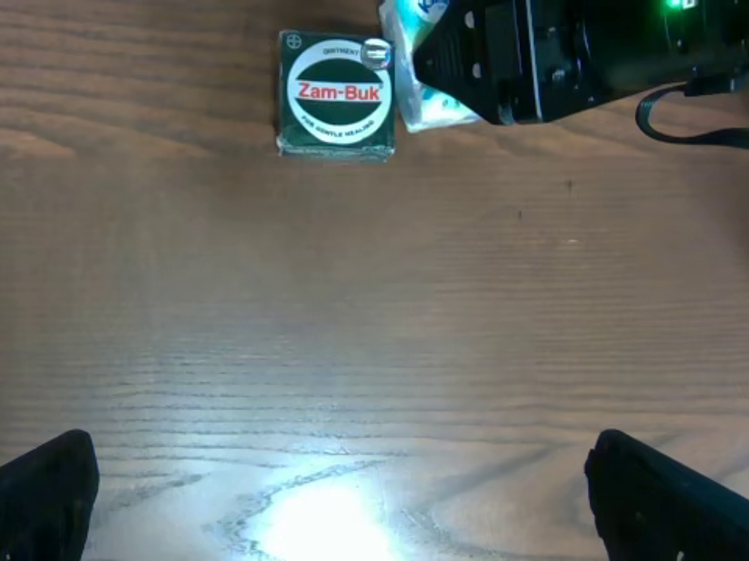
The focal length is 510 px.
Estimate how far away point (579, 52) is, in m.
0.192
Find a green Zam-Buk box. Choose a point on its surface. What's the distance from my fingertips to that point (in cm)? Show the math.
Where the fingertips would meet: pixel (335, 461), depth ≈ 9.5 cm
Green Zam-Buk box: pixel (337, 72), depth ≈ 26.9 cm
Ahead = object depth - fingertip depth = 26.9 - 9.5 = 17.4 cm
Right of the fingertips ≈ 0.0 cm
Down from the fingertips ≈ -14.6 cm
Distance = sqrt(ahead^2 + right^2 + down^2) = sqrt(17.4^2 + 0.0^2 + (-14.6)^2) = 22.7 cm
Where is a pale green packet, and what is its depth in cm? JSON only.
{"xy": [420, 116], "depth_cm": 27.1}
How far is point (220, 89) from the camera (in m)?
0.286
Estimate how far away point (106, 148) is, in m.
0.279
